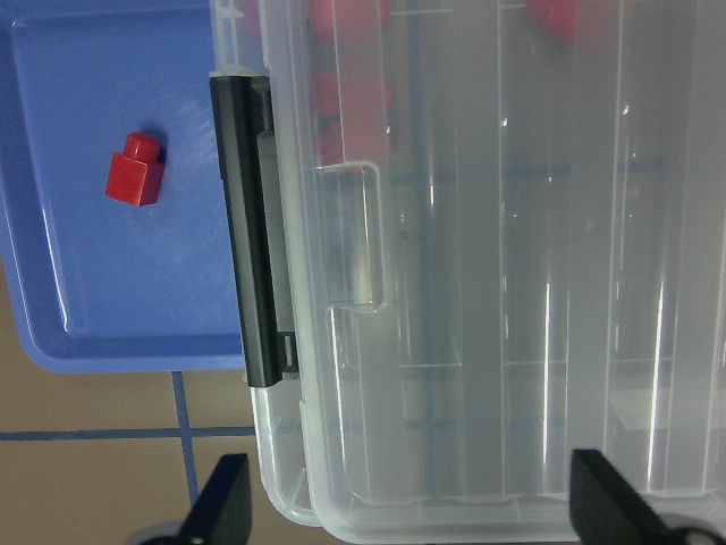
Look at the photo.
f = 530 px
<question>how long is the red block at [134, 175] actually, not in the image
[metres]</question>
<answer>Approximately 0.059 m.</answer>
